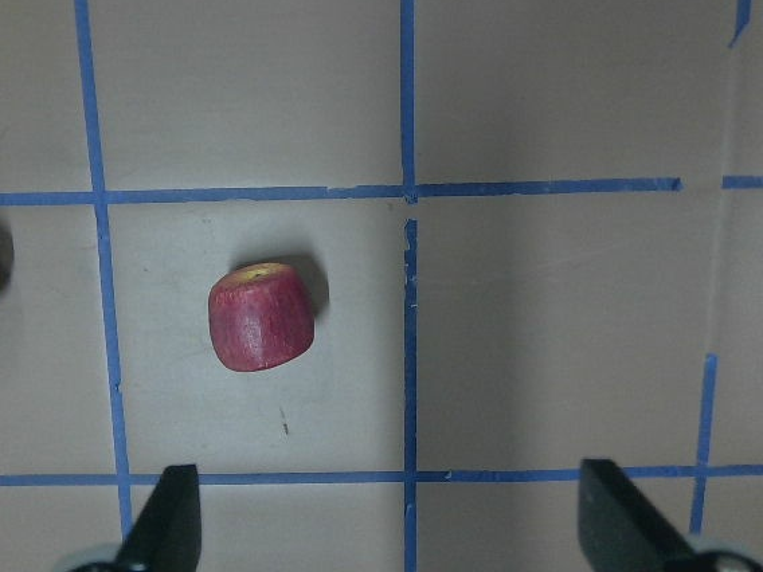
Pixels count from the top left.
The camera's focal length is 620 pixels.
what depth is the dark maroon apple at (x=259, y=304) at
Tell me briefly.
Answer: 42.0 cm.
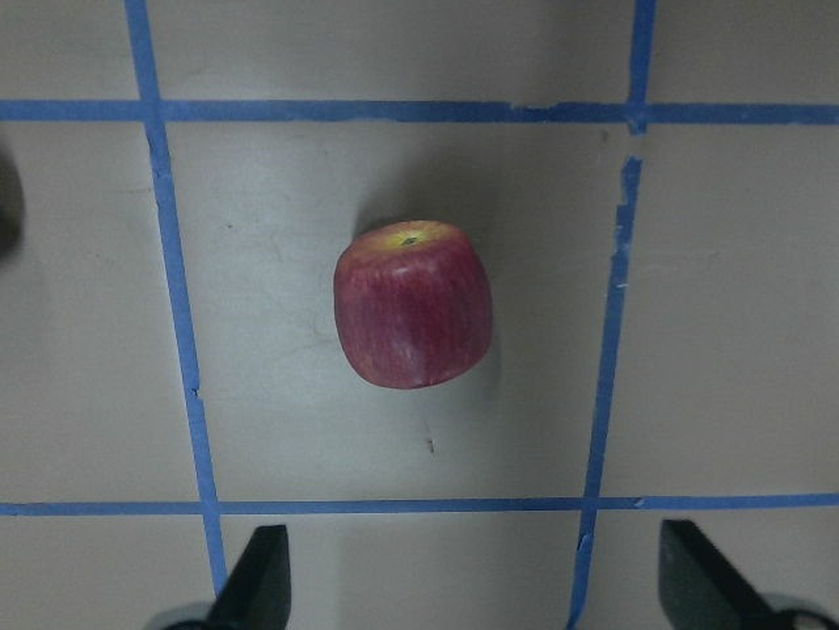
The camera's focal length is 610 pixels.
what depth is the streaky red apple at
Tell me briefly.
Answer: 25.8 cm.
